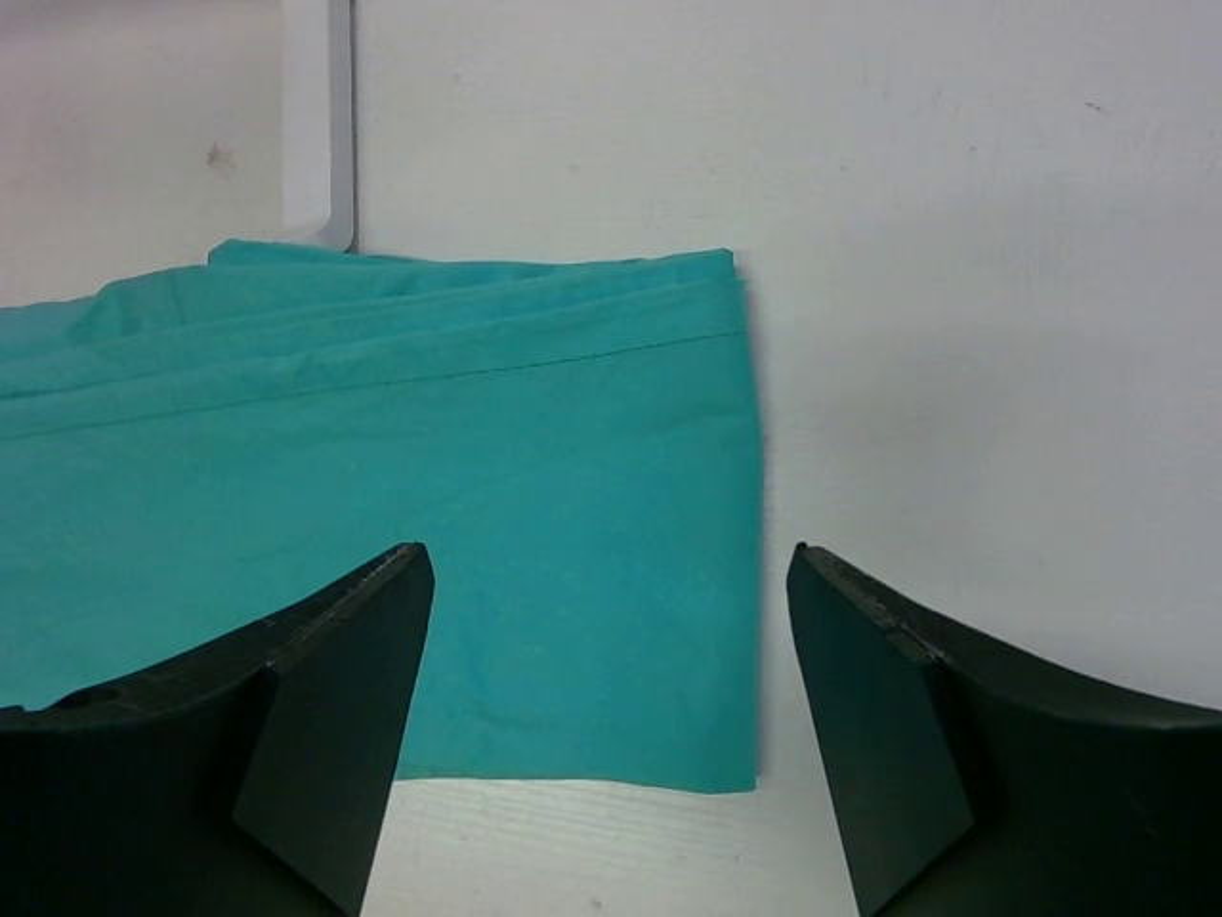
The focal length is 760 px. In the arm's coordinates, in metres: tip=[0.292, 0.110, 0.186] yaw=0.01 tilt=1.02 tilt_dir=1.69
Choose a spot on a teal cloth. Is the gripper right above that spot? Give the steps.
Teal cloth: pixel (226, 428)
Spot straight below the gripper: (684, 567)
Gap right in the image ~ -0.217 m
Gap up in the image ~ 0.066 m
Image right, in the arm's axes = (cos(yaw), sin(yaw)) = (cos(0.01), sin(0.01)) = (1.000, 0.010)
Image up, in the arm's axes = (-sin(yaw), cos(yaw)) = (-0.010, 1.000)
Move = gap right * image right + gap up * image up = -0.217 * (1.000, 0.010) + 0.066 * (-0.010, 1.000) = (-0.218, 0.064) m
Goal = tip + move = (0.292, 0.110) + (-0.218, 0.064) = (0.074, 0.174) m
Length of the move = sqrt((-0.218)**2 + 0.064**2) = 0.227 m
Lined up (within 0.02 m)? 0.227 >= 0.02, so no
